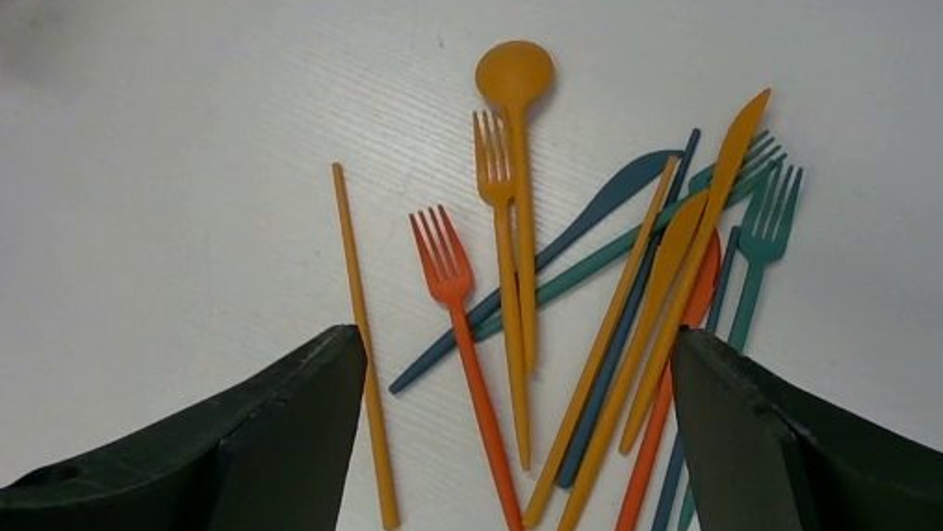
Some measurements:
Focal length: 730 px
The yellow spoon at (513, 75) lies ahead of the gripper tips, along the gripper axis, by 23 centimeters.
